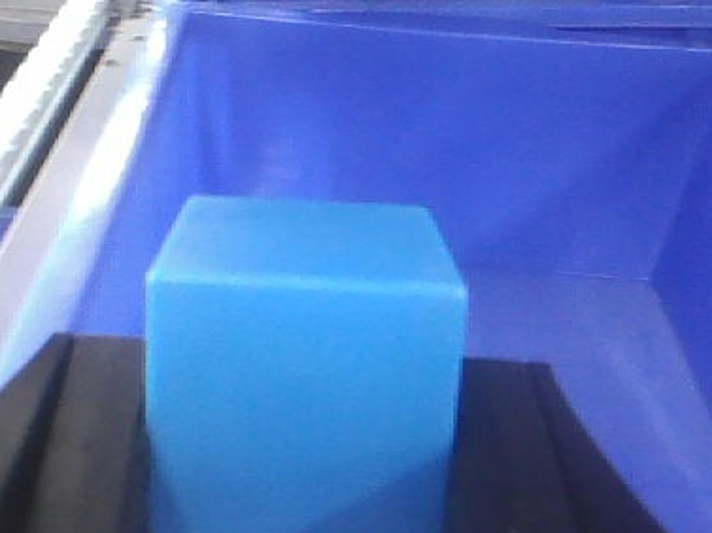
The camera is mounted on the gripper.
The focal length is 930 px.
pixel (363, 233) distance from viewpoint (inches): 4.4
lens-to-pixel (607, 240) distance (inches): 24.8
pixel (389, 503) depth estimate (inches): 4.3
pixel (595, 278) vs pixel (609, 399) closest: pixel (609, 399)
spatial distance pixel (609, 399) to pixel (389, 503) (inches): 18.6
